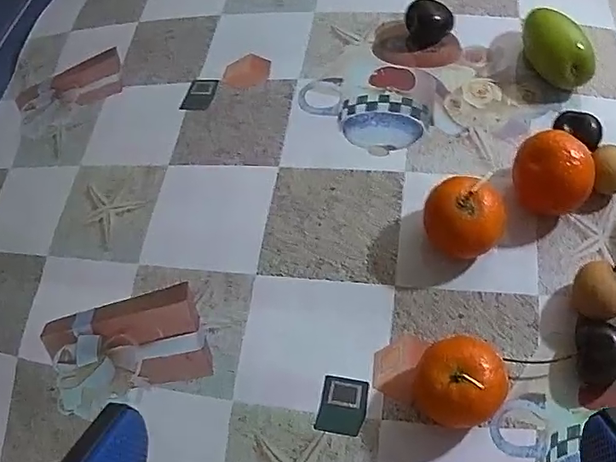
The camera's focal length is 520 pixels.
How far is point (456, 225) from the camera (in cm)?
21.9
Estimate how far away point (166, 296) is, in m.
0.25
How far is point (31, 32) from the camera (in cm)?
34.9
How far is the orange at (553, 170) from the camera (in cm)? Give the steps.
Real size: about 4.0 cm
Edges: (553, 129), (553, 216)
Size in the image = 216 - 129 = 87 px
Depth = focal length * real size / size in the image = 520 * 4.0 / 87 = 23.9 cm
